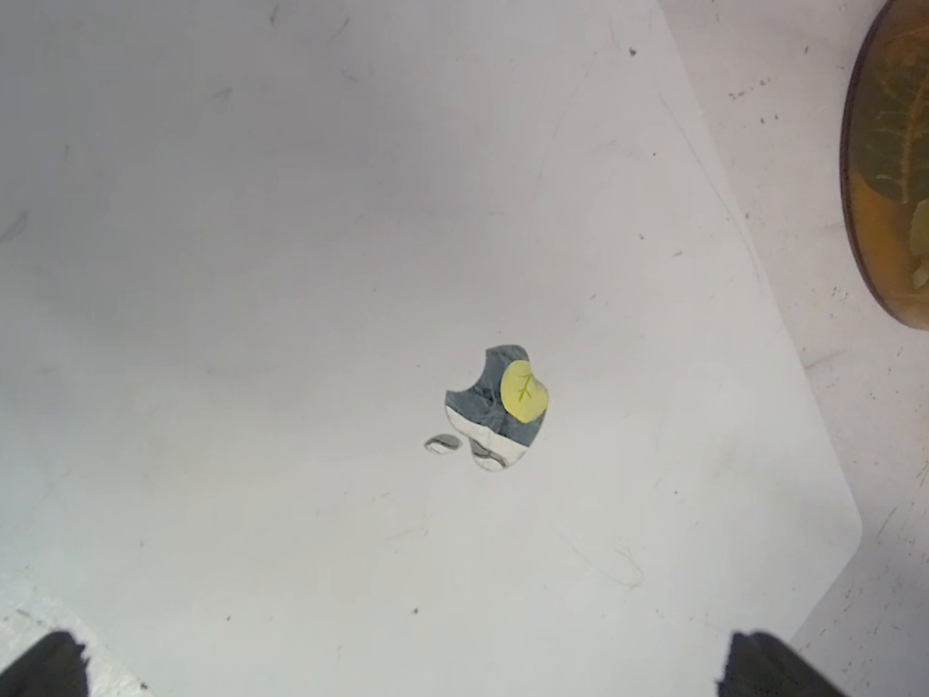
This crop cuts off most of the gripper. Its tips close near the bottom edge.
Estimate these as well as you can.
Report fingertip-to-laptop @ [258, 186] range. -> roughly 10.4 cm
